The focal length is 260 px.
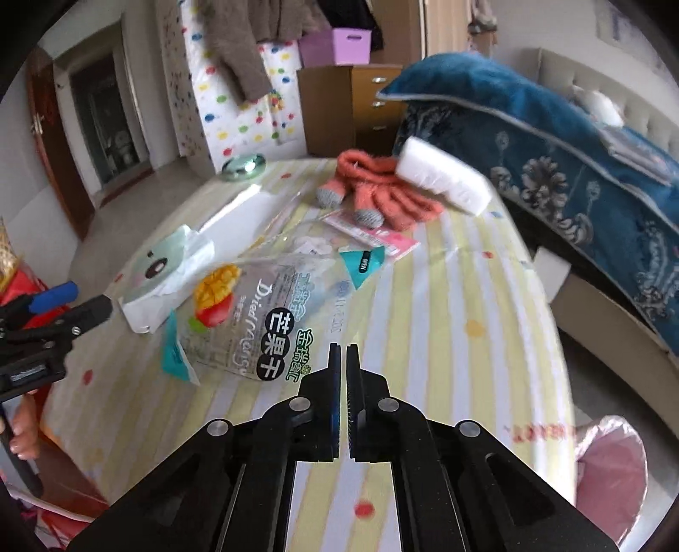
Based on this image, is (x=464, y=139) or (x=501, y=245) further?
(x=464, y=139)

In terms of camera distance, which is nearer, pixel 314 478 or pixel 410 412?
pixel 410 412

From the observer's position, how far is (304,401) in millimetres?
76

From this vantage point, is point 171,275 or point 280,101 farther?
point 280,101

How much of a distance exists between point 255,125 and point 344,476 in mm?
1545

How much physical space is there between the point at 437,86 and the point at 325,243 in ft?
1.206

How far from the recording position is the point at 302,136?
4.679 ft

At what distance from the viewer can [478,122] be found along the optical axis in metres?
0.348

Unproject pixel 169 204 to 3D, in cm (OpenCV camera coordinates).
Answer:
(-109.6, -53.3, 133.4)

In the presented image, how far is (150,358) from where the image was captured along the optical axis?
0.151 metres

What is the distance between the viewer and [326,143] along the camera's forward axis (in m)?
1.353

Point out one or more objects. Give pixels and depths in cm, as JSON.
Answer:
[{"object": "dried mango bag", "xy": [255, 314], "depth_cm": 14.8}]

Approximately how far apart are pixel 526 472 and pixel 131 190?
2925 millimetres

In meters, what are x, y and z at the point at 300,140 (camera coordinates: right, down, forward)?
(-0.265, -0.921, 1.436)

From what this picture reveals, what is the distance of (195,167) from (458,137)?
1.768 metres

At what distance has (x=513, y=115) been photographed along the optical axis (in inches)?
10.80

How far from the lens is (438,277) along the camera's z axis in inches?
7.46

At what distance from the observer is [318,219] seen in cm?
25.1
